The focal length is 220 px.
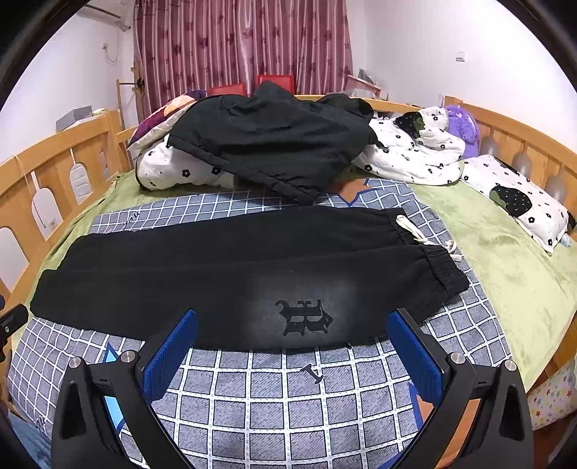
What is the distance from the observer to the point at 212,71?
1657mm

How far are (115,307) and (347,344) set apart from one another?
380 mm

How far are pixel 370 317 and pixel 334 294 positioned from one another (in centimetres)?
6.3

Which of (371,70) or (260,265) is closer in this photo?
(260,265)

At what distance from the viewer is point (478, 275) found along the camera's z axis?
1.070ft

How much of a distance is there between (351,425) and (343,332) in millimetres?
122

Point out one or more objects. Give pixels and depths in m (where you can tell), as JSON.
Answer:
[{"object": "elastic waistband", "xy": [438, 267], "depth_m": 0.307}, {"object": "dark logo", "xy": [303, 318], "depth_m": 0.277}, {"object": "dark jacket", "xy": [274, 144], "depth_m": 0.506}, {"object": "striped curtain", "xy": [238, 43]}, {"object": "white drawstring", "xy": [422, 236], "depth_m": 0.371}]

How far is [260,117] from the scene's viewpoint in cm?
52.4

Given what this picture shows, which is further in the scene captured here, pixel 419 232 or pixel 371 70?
pixel 371 70

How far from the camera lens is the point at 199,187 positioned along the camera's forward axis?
0.66 m

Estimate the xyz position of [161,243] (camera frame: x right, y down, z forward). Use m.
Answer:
(-0.298, -0.005, 0.442)

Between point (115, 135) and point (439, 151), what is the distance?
1618 mm

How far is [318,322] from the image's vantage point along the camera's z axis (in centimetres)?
27.2

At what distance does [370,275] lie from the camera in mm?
325

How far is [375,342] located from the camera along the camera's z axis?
0.26 metres

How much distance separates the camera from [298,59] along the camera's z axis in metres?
1.75

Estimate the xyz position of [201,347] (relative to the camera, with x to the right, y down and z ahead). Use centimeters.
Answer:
(-12.3, 13.8, 26.0)
